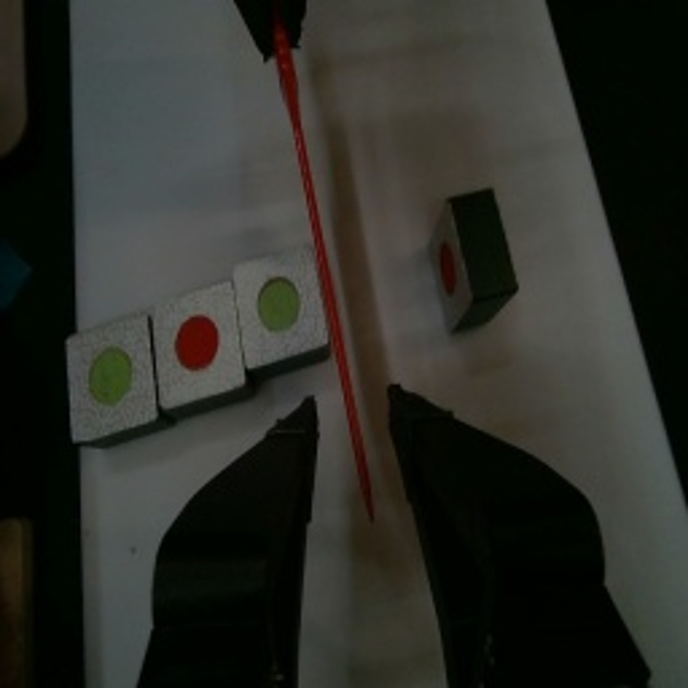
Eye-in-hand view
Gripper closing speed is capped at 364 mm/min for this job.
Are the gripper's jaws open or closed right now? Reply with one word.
Open

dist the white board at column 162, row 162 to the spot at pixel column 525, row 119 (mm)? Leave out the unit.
193

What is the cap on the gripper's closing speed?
364 mm/min

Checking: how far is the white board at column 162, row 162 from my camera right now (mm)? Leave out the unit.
216

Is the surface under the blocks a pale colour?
Yes, it's whitish.

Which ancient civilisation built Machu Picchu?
Machu Picchu was built by the Inca, in the 15th century.

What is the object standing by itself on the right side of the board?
It is a small block with a dark green side and a pale face marked with a red circle.

